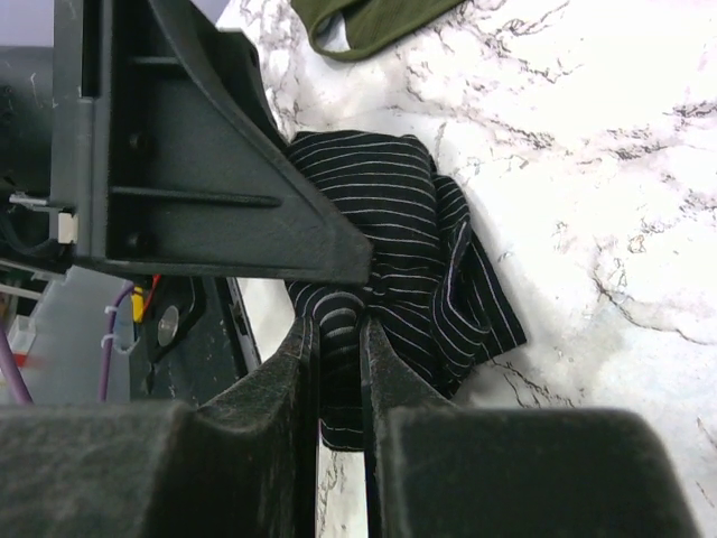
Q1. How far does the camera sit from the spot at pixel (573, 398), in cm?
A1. about 12.8 centimetres

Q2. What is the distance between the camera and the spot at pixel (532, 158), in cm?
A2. about 16.0 centimetres

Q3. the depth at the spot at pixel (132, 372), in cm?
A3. about 35.5 centimetres

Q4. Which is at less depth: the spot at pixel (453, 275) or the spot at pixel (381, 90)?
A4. the spot at pixel (453, 275)

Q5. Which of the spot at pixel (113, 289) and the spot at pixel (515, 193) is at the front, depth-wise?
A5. the spot at pixel (515, 193)

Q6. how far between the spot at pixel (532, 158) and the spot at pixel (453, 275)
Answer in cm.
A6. about 5.5 centimetres

